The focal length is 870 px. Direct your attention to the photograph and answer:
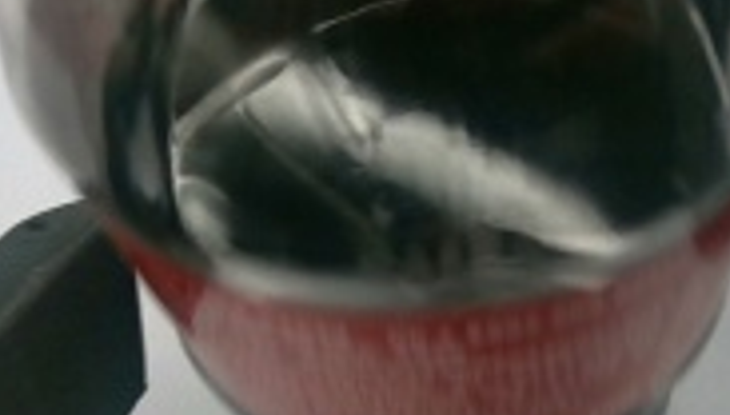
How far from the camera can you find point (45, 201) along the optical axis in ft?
0.59

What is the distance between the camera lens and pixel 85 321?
83 mm

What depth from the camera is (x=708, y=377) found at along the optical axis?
14.2 cm

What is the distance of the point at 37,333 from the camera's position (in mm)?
75

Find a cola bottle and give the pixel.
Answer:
(428, 125)

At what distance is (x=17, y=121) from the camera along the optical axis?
0.639ft
